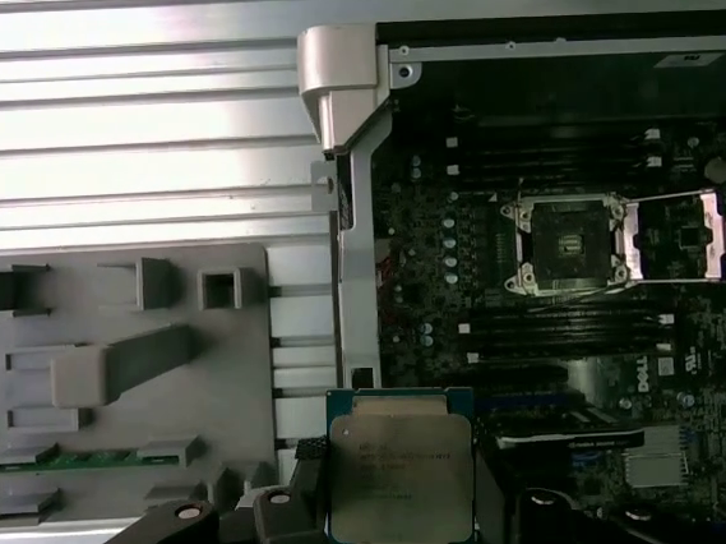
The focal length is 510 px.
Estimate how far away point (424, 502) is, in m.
0.149
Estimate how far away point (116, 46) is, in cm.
40.6
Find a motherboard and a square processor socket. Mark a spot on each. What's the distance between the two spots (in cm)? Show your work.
Motherboard: pixel (560, 267), depth ≈ 37.7 cm
Square processor socket: pixel (574, 245), depth ≈ 37.7 cm
Gap in the image plane ≈ 1.9 cm
Depth gap = 37.7 - 37.7 = 0.0 cm
Straight-line distance = √(gap in the image plane² + depth gap²) = √(1.9² + 0.0²) = 1.9 cm
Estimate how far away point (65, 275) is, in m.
0.395
